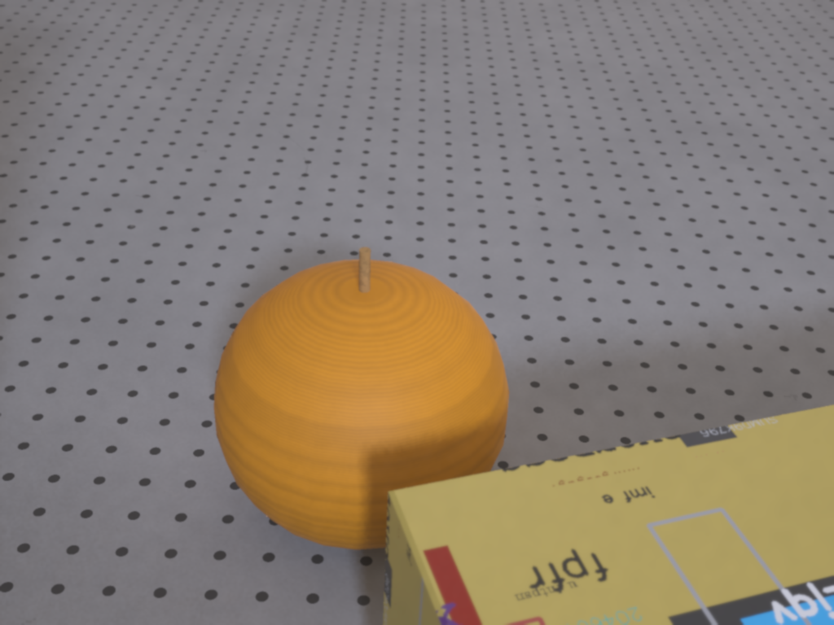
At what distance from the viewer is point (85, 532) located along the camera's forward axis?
241 millimetres

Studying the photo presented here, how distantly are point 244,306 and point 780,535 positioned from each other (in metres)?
0.200

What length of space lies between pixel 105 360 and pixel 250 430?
10.3 centimetres

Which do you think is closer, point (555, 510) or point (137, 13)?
point (555, 510)

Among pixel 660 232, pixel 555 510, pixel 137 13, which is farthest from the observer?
pixel 137 13

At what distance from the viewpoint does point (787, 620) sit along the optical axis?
148mm

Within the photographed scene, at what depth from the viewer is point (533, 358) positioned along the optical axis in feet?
1.003

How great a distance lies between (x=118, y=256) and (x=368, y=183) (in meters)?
0.104

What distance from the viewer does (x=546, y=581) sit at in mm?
152

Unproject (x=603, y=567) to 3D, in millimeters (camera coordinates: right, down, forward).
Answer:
(29, 40, 155)

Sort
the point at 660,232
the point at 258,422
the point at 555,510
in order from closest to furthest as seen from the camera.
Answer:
the point at 555,510 → the point at 258,422 → the point at 660,232

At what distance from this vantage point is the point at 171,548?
0.238 m

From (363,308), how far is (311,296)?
0.042 ft

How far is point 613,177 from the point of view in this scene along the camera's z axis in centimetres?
40.9

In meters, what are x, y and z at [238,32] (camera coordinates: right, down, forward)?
(-0.095, -0.150, 0.530)

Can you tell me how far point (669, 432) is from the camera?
280 mm

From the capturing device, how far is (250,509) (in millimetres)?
249

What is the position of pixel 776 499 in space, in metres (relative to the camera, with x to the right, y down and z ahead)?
(0.061, 0.032, 0.169)

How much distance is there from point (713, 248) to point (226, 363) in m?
0.212

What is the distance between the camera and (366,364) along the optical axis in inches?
8.04

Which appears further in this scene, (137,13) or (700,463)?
(137,13)

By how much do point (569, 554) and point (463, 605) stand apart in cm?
2.0
